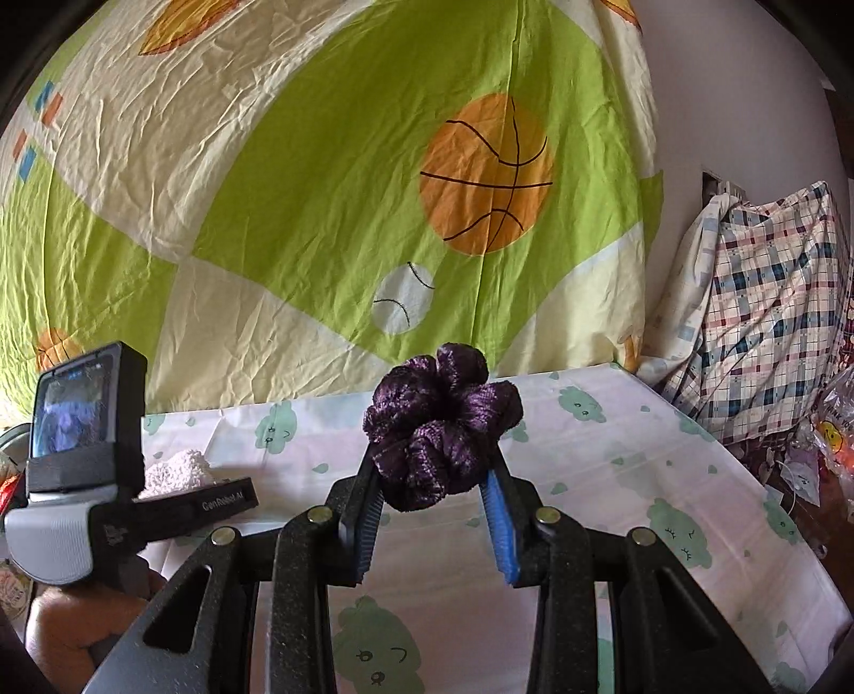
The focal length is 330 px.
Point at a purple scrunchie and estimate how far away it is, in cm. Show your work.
Location: (434, 420)
Edges: (372, 452), (517, 391)
Apparent size = √((517 − 372)² + (452 − 391)²) = 157 px
Real size ≈ 5.4 cm
Depth = focal length × real size / apparent size = 330 × 5.4 / 157 = 11.4 cm
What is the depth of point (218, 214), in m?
0.222
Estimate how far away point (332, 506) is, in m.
0.078
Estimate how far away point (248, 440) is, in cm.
27.5
